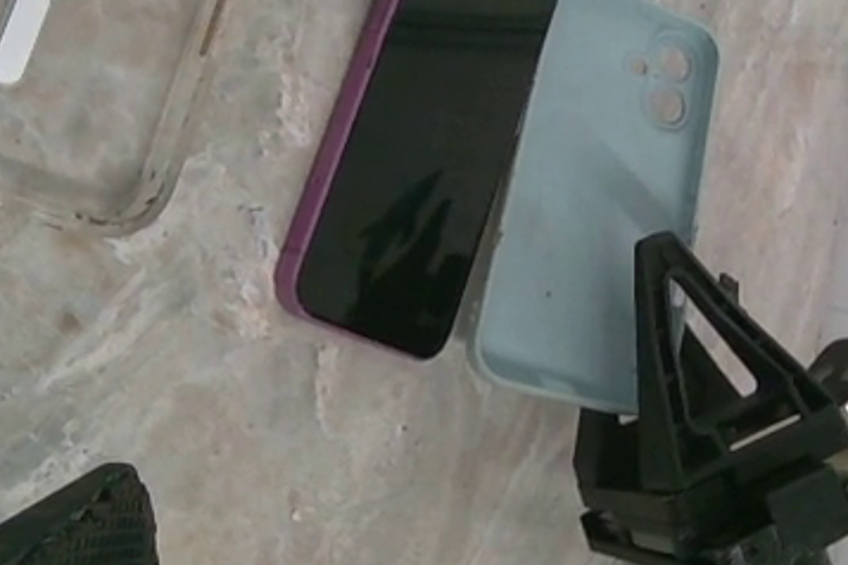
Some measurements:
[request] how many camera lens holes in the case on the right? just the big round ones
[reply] Two big round holes.
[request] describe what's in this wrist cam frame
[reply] A phone with a purple edge and a dark screen lies face up on a mottled beige-grey, stone-look surface, with a light blue phone case right beside it. Part of a clear case or frame shows at the top left. Black gripper parts come in at the bottom left and bottom right, with the right one overlapping the blue case.
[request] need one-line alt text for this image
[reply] A purple-edged phone and a light blue case lie side by side on a marbled surface, with black gripper fingers in the lower corners.
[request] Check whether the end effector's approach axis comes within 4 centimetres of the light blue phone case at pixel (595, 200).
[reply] Nope.
